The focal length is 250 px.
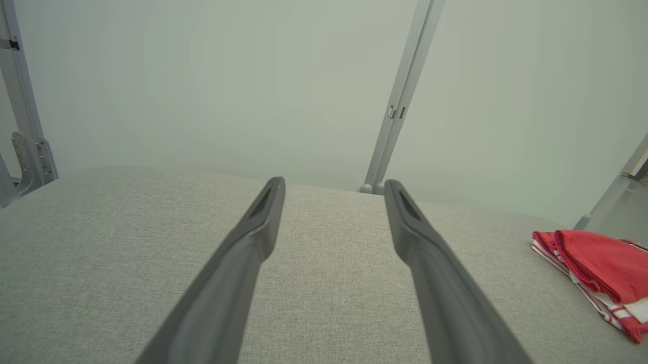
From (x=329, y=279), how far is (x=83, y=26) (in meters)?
0.762

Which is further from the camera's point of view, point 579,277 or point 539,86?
point 539,86

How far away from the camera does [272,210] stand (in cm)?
8.4

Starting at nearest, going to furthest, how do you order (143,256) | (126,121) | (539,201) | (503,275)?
(143,256) < (503,275) < (126,121) < (539,201)

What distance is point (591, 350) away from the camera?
0.250 m

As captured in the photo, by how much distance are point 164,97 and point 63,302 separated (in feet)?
1.810

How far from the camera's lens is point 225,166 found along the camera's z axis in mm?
711

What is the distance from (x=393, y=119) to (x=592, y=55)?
0.614 m

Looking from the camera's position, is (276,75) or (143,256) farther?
(276,75)

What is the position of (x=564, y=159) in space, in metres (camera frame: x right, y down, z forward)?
(0.824, -0.050, 0.823)

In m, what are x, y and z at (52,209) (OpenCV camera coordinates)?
(-0.333, 0.044, 0.284)

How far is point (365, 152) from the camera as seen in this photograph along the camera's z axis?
0.736 m

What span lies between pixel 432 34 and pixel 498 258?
54.8 cm

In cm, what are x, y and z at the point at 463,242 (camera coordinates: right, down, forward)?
(21.3, 10.6, 37.9)

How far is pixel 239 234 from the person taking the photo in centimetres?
7.4

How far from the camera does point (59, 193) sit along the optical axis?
0.315m

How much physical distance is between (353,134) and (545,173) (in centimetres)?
71.0

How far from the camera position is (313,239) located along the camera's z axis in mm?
318

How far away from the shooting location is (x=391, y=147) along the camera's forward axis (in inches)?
29.49

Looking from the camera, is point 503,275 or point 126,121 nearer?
point 503,275

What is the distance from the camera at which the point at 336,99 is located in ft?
2.166

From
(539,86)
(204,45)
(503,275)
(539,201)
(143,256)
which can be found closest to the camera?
(143,256)

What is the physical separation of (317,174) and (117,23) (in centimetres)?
60.5
